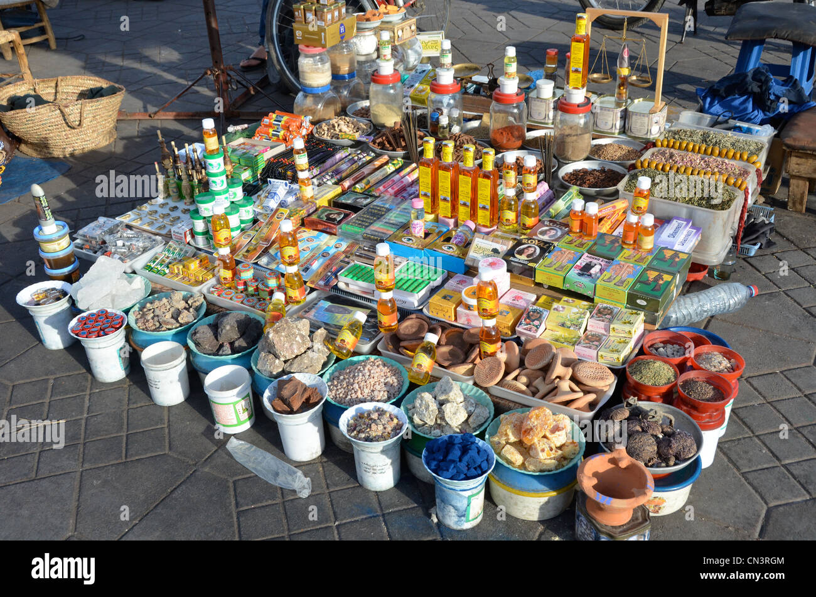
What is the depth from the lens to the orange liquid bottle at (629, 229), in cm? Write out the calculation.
Edge pixels: (632, 212), (627, 247)
True size across the line of sight ~ 17.8 cm
Size in pixels = sqrt((632 - 627)**2 + (247 - 212)**2) = 35 px
Focal length ~ 720 px
Distance = focal length * true size / size in pixels = 720 * 17.8 / 35 = 366.2 cm
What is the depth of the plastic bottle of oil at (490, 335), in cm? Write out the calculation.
Edge pixels: (487, 319), (491, 356)
True size across the line of sight ~ 16.7 cm
Size in pixels = sqrt((491 - 487)**2 + (356 - 319)**2) = 37 px
Distance = focal length * true size / size in pixels = 720 * 16.7 / 37 = 325.0 cm
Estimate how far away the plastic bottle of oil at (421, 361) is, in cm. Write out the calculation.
Edge pixels: (433, 333), (416, 384)
True size across the line of sight ~ 23.8 cm
Size in pixels = sqrt((433 - 416)**2 + (384 - 333)**2) = 54 px
Distance = focal length * true size / size in pixels = 720 * 23.8 / 54 = 317.3 cm
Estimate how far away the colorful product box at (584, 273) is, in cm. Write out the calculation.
Edge pixels: (595, 255), (576, 292)
True size across the line of sight ~ 19.7 cm
Size in pixels = sqrt((595 - 576)**2 + (292 - 255)**2) = 42 px
Distance = focal length * true size / size in pixels = 720 * 19.7 / 42 = 337.7 cm
